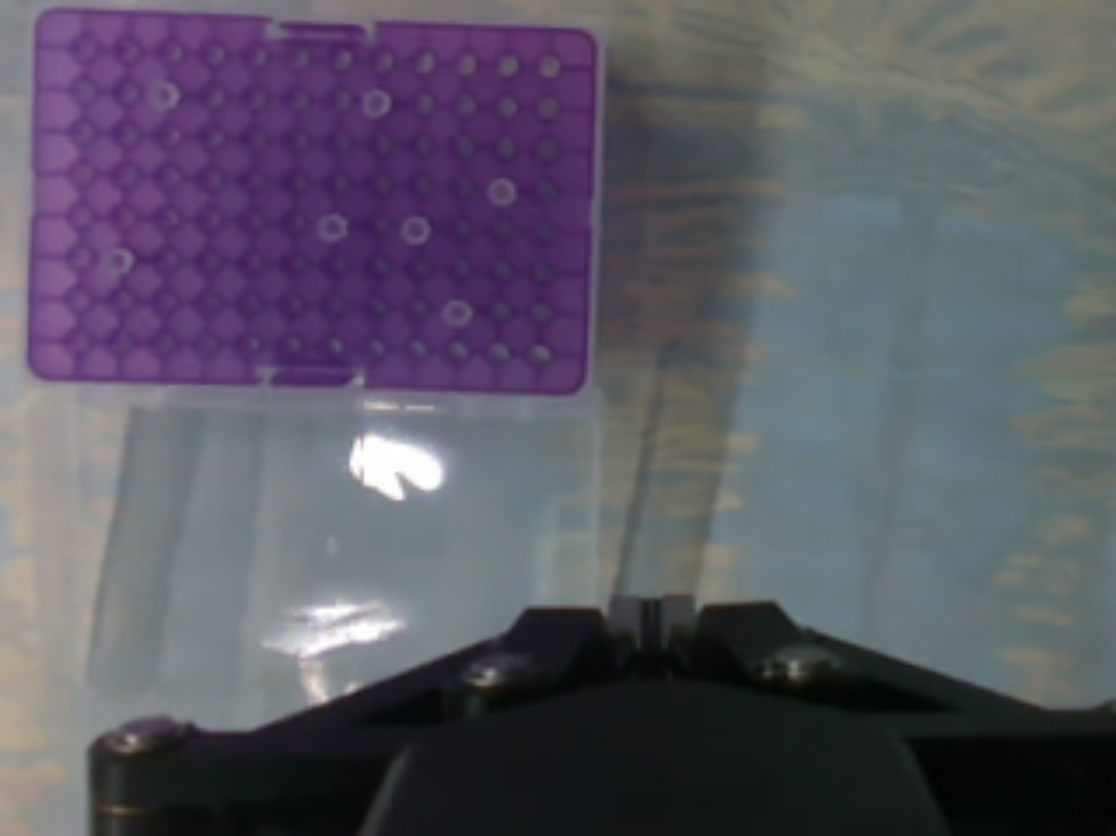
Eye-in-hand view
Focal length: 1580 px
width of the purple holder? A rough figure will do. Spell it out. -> Eight centimetres.
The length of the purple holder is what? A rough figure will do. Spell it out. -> Twelve centimetres.
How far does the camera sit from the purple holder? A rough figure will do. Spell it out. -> Thirty-four centimetres.
